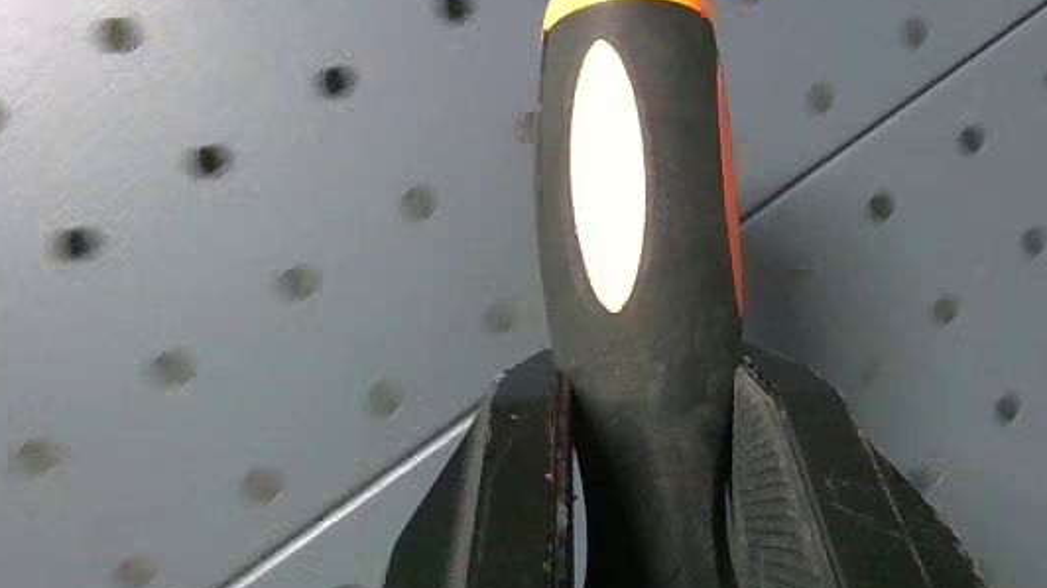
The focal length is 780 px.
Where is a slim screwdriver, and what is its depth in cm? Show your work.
Position in the image: (634, 164)
Edges: (559, 368), (736, 358)
Size in the image = sqrt((736 - 559)^2 + (368 - 358)^2) = 177 px
Physical size ≈ 2.1 cm
Distance from the camera = focal length * physical size / size in the image = 780 * 2.1 / 177 = 9.3 cm
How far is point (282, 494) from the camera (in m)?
0.15
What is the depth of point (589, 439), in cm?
9.0
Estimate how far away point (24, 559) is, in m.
0.14
